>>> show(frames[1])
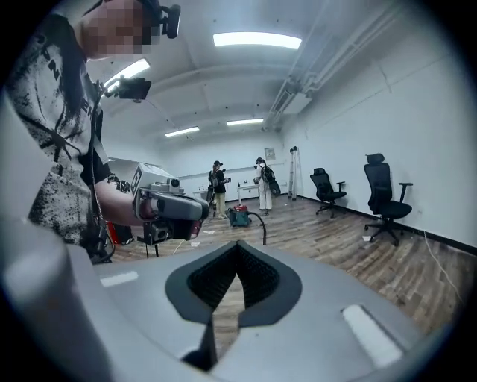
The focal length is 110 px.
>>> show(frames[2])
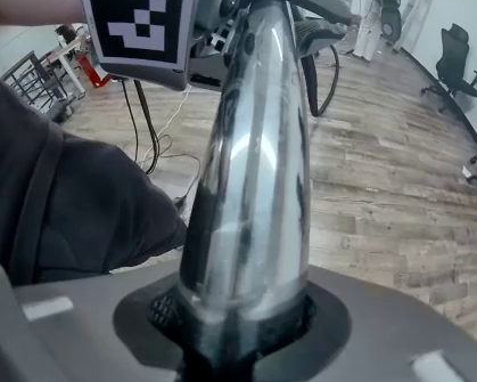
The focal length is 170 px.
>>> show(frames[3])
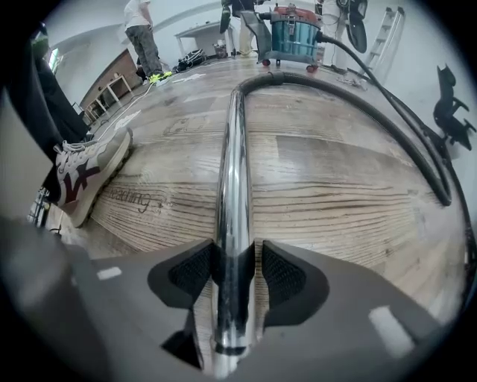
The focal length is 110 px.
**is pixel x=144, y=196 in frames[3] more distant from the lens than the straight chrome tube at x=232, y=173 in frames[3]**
Yes.

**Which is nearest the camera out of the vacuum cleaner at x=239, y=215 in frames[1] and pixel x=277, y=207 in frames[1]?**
The vacuum cleaner at x=239, y=215 in frames[1].

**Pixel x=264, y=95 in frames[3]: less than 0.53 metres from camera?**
Yes.

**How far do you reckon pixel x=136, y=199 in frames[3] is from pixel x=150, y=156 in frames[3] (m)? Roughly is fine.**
Around 0.1 metres.

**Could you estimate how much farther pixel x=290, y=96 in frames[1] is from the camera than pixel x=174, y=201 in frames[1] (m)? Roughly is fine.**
Around 2.1 metres.

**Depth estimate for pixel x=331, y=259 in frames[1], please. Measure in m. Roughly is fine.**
Around 0.9 metres.

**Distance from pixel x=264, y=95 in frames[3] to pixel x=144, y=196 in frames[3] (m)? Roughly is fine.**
Around 0.4 metres.

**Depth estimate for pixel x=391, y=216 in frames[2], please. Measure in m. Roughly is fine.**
Around 0.9 metres.

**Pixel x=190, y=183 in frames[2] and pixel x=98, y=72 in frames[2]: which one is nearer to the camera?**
Pixel x=190, y=183 in frames[2].

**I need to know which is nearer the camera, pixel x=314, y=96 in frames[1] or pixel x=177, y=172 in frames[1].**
Pixel x=314, y=96 in frames[1].

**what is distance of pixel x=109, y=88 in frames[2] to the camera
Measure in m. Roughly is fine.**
Around 1.8 metres.

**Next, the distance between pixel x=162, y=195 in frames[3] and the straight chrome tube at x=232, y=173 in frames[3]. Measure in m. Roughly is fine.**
Around 0.1 metres.

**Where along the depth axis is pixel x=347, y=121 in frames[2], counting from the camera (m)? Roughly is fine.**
Around 1.2 metres.

